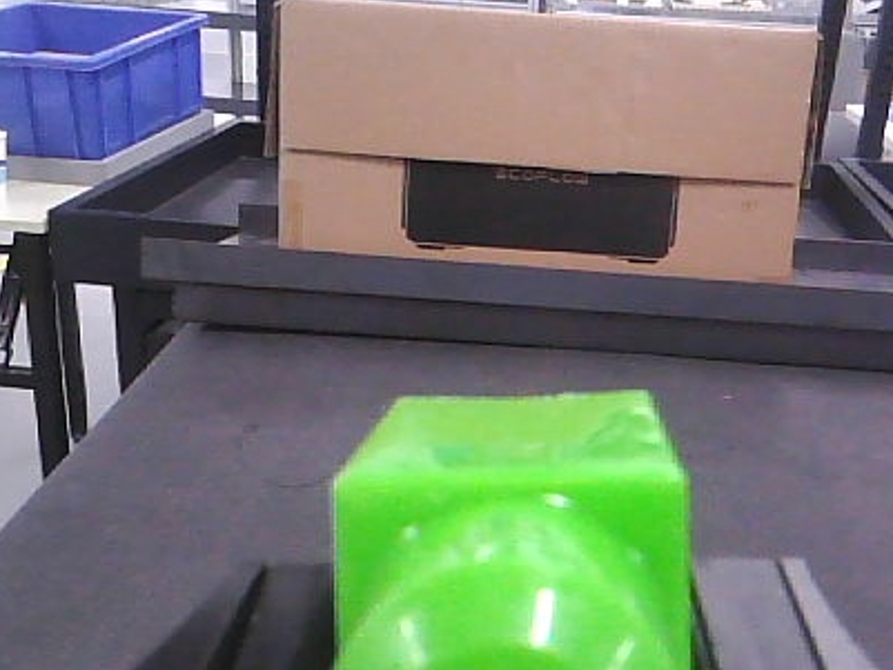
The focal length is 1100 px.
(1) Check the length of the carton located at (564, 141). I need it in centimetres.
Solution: 44.8 cm
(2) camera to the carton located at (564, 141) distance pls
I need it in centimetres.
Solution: 93.6 cm
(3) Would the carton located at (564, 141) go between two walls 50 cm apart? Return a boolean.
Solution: true
